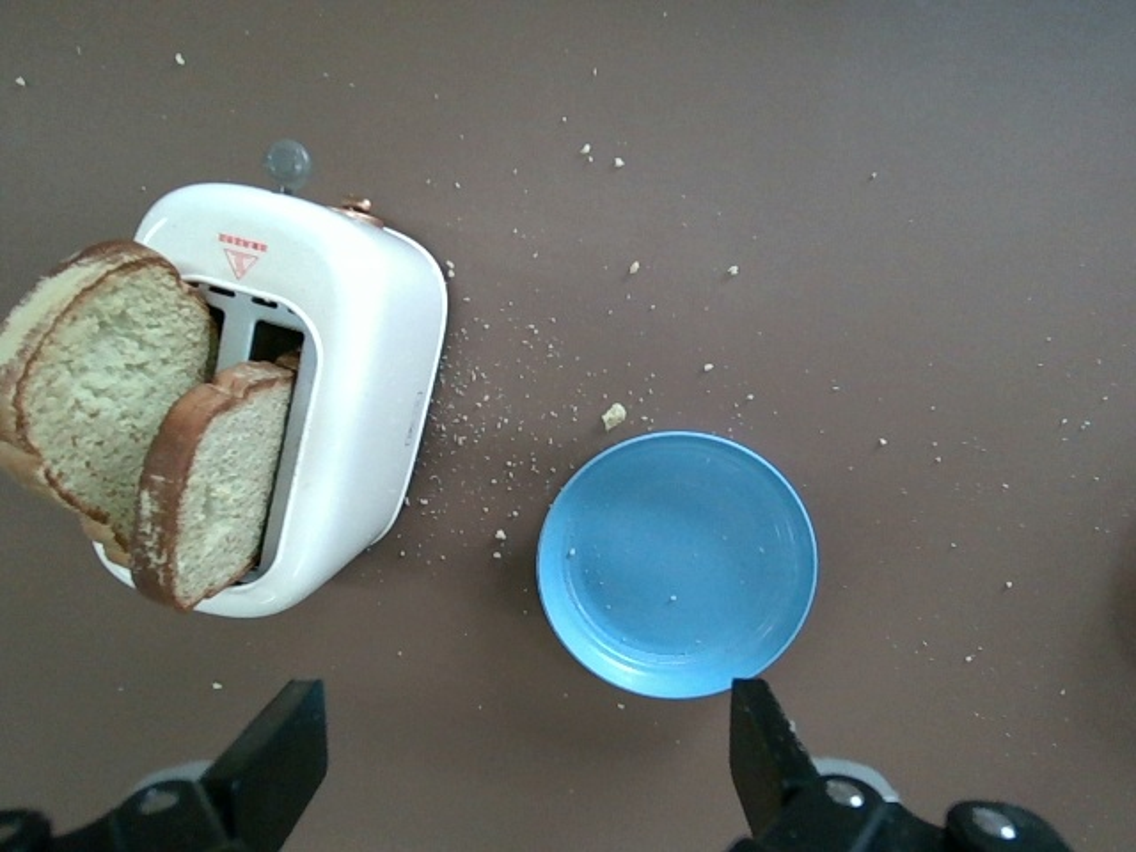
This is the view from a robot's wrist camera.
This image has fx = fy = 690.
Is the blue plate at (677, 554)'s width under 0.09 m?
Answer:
No
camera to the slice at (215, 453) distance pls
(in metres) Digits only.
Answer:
0.286
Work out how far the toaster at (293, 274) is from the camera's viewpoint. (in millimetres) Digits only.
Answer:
327
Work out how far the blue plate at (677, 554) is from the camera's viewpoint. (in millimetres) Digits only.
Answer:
501
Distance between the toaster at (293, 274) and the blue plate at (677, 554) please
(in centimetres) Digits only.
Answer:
31.8
